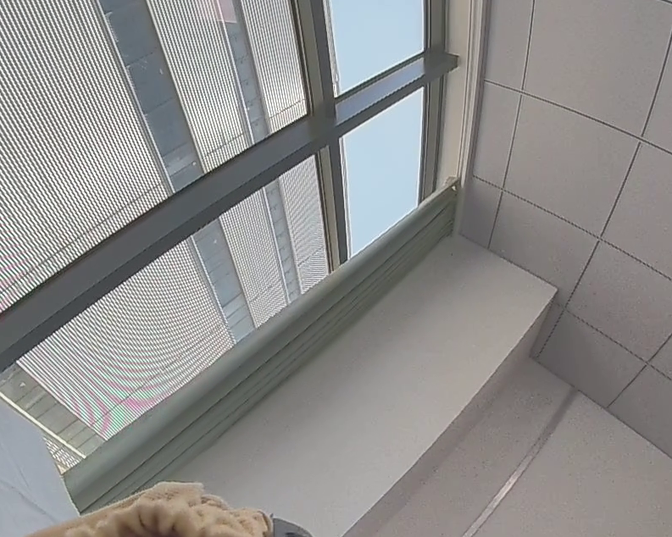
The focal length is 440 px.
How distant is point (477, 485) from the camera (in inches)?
101.24

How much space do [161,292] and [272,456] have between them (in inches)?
39.38

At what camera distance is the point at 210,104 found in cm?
144.3

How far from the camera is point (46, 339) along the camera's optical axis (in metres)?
1.216

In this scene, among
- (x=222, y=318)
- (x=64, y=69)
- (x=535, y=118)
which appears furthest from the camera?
(x=535, y=118)

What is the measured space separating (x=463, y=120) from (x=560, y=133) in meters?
0.544

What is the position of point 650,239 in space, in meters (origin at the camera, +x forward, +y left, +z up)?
(2.033, -1.594, 0.162)

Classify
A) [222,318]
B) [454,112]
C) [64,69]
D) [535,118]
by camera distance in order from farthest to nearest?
[454,112], [535,118], [222,318], [64,69]

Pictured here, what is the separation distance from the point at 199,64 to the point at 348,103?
75.1 cm

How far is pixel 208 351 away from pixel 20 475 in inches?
41.68

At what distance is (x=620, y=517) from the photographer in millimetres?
2373

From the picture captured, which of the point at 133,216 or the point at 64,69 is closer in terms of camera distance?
the point at 64,69

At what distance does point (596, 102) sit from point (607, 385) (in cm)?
184.9

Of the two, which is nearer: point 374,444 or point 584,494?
point 374,444

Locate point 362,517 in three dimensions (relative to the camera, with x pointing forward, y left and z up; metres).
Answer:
(1.811, -0.151, -1.110)

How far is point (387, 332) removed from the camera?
2.500m

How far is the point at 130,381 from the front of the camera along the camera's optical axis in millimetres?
1603

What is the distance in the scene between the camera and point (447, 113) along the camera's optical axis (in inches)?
98.77

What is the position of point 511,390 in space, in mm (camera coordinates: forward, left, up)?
(3008, -1260, -835)

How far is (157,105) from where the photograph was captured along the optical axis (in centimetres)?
128.2

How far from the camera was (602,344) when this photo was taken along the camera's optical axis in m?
2.598

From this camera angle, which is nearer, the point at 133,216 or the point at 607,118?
the point at 133,216

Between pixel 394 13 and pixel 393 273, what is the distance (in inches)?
55.25
